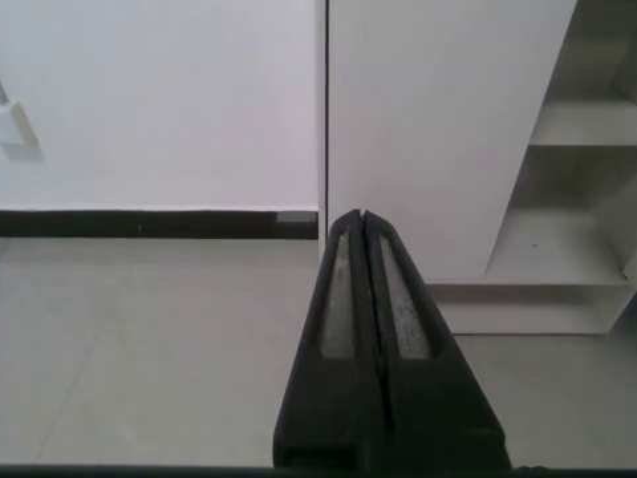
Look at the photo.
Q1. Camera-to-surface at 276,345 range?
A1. 0.690 meters

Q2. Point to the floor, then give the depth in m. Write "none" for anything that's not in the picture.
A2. 142,359, 0.672 meters

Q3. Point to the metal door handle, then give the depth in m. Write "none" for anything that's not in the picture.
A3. none

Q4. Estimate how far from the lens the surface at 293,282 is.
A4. 0.781 meters

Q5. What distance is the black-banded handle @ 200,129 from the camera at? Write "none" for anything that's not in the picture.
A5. none

